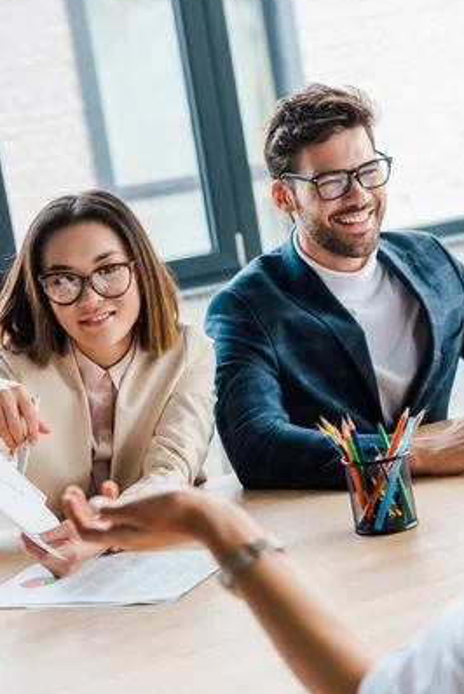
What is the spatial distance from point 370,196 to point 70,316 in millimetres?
627

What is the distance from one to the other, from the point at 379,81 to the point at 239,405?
1.85 metres

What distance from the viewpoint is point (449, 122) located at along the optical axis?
378 centimetres

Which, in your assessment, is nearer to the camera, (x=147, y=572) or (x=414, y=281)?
(x=147, y=572)

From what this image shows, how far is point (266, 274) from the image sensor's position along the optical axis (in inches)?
92.0

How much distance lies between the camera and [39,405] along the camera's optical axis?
6.72 ft

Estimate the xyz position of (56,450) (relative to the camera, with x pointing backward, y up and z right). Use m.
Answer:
(-2.03, -0.17, -0.29)

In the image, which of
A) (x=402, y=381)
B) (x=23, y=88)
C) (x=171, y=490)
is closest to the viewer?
(x=171, y=490)

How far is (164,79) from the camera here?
3439 millimetres

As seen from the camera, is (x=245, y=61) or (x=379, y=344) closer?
(x=379, y=344)

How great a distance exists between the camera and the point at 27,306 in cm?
214

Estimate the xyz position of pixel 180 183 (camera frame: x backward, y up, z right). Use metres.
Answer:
(-3.47, 0.45, -0.14)

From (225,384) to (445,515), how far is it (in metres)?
0.64

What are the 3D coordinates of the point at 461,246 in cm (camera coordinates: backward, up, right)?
(-363, 29, 66)

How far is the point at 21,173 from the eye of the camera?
3270 mm

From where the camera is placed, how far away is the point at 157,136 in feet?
11.3

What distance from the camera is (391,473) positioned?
5.16 ft

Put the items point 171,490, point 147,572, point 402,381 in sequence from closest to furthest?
1. point 171,490
2. point 147,572
3. point 402,381

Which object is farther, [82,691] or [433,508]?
[433,508]

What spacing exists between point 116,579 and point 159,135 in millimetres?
2114

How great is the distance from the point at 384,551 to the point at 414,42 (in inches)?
100.0

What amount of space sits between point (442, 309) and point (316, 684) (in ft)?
5.11

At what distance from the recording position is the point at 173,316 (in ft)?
7.03
